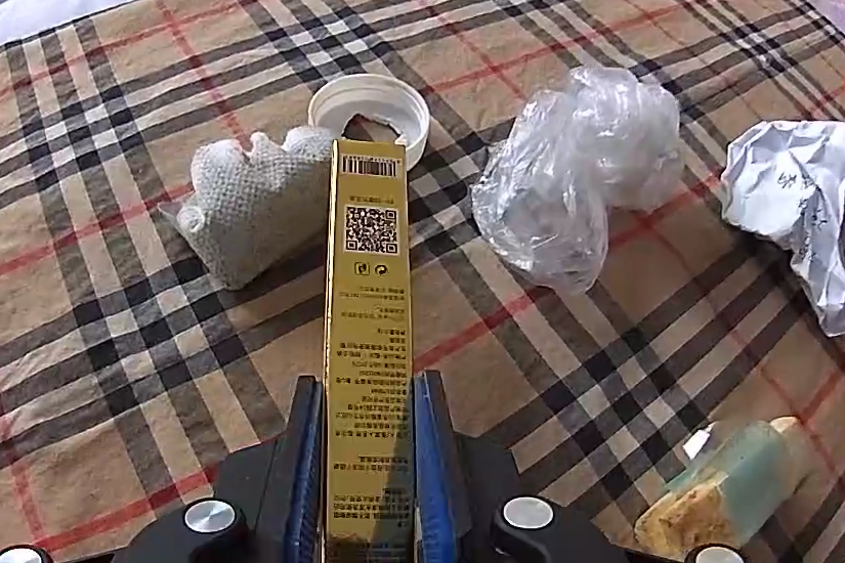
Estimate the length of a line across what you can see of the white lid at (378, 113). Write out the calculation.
Physical size ≈ 4.0 cm
Opposite edges: (319, 88), (428, 135)
Size in the image = √((428 - 319)² + (135 - 88)²) = 119 px
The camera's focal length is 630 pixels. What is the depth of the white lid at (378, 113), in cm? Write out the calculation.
Depth = focal length × physical size / size in the image = 630 × 4.0 / 119 = 21.2 cm
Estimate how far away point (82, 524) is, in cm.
13.3
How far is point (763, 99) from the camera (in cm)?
24.5
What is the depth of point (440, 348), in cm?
16.8
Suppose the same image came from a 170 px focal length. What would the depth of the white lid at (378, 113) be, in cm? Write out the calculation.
Depth = focal length × physical size / size in the image = 170 × 4.0 / 119 = 5.7 cm
